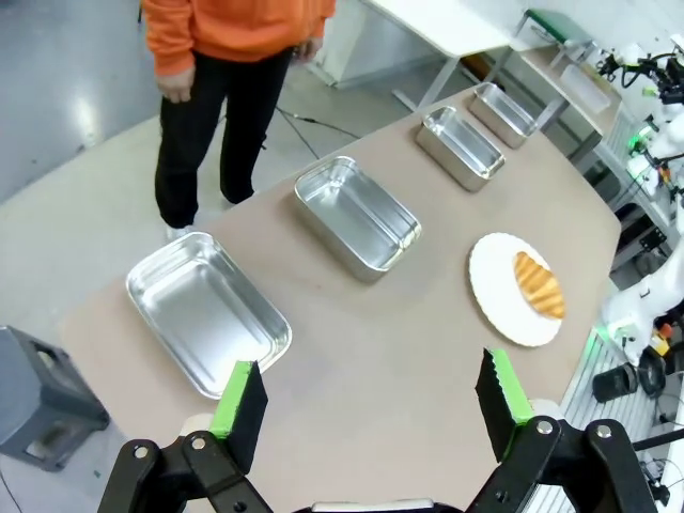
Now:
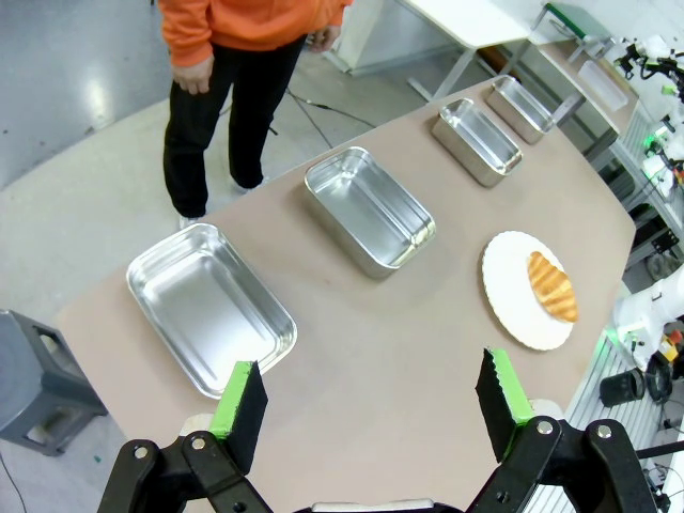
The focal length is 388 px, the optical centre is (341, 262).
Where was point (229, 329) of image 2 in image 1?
[225, 334]
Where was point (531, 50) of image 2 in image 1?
[514, 57]
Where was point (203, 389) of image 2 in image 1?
[203, 391]
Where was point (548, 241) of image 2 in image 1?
[533, 241]
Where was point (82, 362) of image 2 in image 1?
[84, 369]
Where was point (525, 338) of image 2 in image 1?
[513, 335]
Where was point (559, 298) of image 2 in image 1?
[546, 296]
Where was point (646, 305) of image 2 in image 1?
[634, 301]
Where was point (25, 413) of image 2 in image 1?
[24, 427]
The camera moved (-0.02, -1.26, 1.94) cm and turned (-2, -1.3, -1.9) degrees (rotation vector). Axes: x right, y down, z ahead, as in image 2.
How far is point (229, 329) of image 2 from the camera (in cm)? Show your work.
Match in image 1: (225, 334)
Lens distortion: small
Corrected for the turn = (225, 334) rotated by (2, 1.3, 1.9) degrees = (233, 316)
Shift in y = 316 - 329 = -13 px
Pixels from centre = 316 - 262 = 54 px
Depth = (focal length * move down - pixels from centre * move ahead) / shift = (388 * (-1.26) - 54 * 1.94) / (-13) = (-488.88 - 104.76) / (-13) = -593.64 / (-13) = 45.7 cm
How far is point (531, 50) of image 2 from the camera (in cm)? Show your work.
Match in image 1: (514, 57)
Lens distortion: too large to triangulate
Estimated depth ~ 249.6 cm
